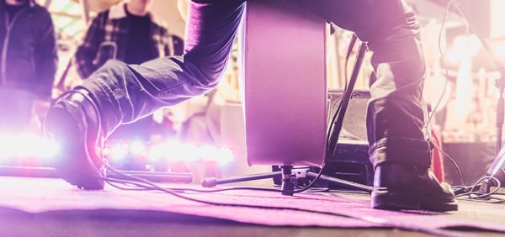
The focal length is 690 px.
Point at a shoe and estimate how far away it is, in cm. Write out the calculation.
Pixel: (76, 141)
Edges: (66, 95), (87, 189)
Apparent size = √((87 − 66)² + (189 − 95)²) = 96 px
Physical size ≈ 25.4 cm
Distance = focal length × physical size ÷ apparent size = 690 × 25.4 ÷ 96 = 182.6 cm
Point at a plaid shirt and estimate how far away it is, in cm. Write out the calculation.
Pixel: (117, 40)
Edges: (77, 49), (179, 38)
Apparent size = √((179 − 77)² + (49 − 38)²) = 103 px
Physical size ≈ 51.2 cm
Distance = focal length × physical size ÷ apparent size = 690 × 51.2 ÷ 103 = 343.0 cm
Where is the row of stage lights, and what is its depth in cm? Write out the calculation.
Pixel: (167, 152)
Edges: (104, 150), (232, 155)
Apparent size = √((232 − 104)² + (155 − 150)²) = 128 px
Physical size ≈ 59.2 cm
Distance = focal length × physical size ÷ apparent size = 690 × 59.2 ÷ 128 = 319.1 cm
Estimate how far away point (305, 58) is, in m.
2.071
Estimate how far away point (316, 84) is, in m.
2.072
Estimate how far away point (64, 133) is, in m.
1.815
